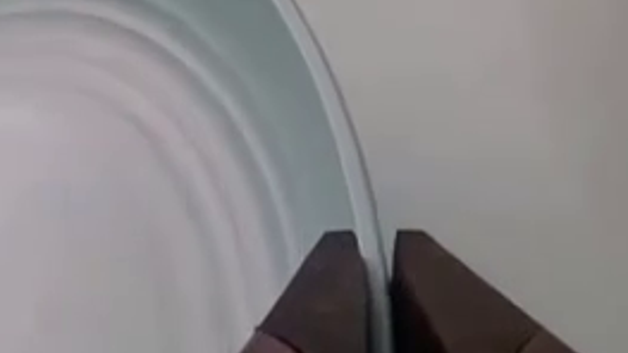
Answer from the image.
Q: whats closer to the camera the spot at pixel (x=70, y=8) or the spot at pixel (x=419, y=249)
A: the spot at pixel (x=419, y=249)
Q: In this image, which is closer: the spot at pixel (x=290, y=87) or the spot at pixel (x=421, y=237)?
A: the spot at pixel (x=421, y=237)
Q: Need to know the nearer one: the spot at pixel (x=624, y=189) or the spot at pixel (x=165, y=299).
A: the spot at pixel (x=165, y=299)
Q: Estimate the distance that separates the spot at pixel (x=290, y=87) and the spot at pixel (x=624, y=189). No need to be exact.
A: 0.09 metres
